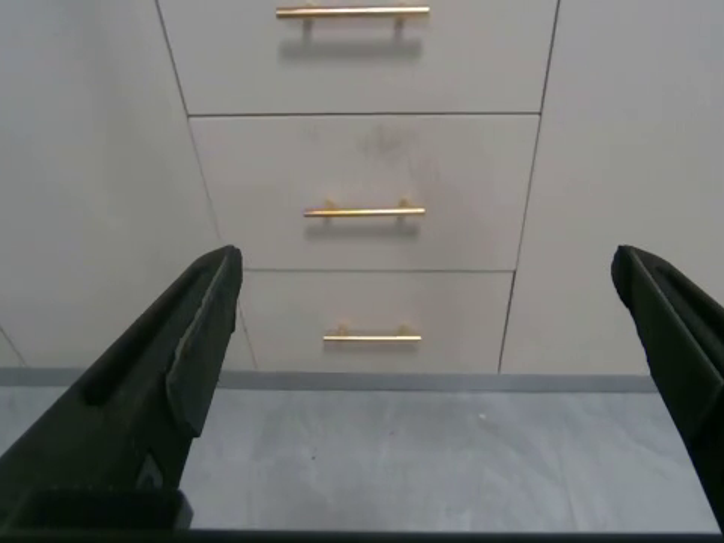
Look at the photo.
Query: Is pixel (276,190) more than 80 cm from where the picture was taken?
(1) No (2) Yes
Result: (1)
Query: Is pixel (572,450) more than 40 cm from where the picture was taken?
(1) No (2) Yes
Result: (2)
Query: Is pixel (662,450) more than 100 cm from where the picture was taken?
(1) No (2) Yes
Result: (1)
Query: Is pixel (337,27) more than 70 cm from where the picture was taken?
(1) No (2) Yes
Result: (1)
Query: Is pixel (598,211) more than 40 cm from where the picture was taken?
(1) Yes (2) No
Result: (1)
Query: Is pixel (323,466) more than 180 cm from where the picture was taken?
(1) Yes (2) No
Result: (2)
